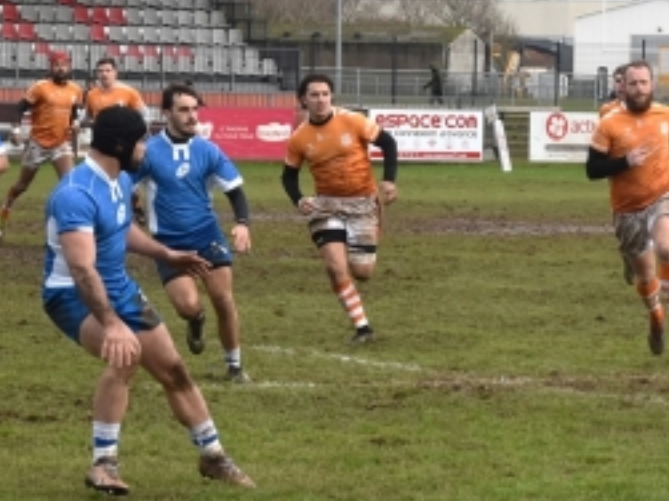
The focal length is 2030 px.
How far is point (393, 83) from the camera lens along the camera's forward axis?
5620 cm

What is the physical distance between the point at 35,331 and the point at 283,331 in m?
2.12

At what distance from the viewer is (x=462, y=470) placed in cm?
1100

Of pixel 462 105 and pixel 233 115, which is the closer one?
pixel 233 115

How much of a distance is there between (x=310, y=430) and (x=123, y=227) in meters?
2.73

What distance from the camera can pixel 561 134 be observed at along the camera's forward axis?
48529 millimetres

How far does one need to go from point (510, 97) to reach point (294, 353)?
40365mm

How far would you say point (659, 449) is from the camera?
11712mm

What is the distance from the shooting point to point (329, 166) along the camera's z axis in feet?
54.9

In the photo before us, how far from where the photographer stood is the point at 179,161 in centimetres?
1429

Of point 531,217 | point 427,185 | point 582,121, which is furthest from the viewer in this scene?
point 582,121

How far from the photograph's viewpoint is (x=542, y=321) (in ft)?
60.2

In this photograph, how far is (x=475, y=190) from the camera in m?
37.9

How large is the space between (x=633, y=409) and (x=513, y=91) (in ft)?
141

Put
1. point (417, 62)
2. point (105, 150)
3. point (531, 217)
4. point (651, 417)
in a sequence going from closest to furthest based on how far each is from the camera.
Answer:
point (105, 150)
point (651, 417)
point (531, 217)
point (417, 62)

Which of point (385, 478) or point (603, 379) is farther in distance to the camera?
point (603, 379)

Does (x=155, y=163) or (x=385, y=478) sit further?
(x=155, y=163)

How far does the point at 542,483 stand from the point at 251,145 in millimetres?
35675

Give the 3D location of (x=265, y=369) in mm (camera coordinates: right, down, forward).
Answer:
(-514, 881, 15088)

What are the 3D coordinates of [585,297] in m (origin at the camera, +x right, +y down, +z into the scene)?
(2.54, 0.47, 20.50)

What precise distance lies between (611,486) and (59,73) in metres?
15.1

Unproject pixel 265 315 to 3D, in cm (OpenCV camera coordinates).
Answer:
(-64, 60, 1880)

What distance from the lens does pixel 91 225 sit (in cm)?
963
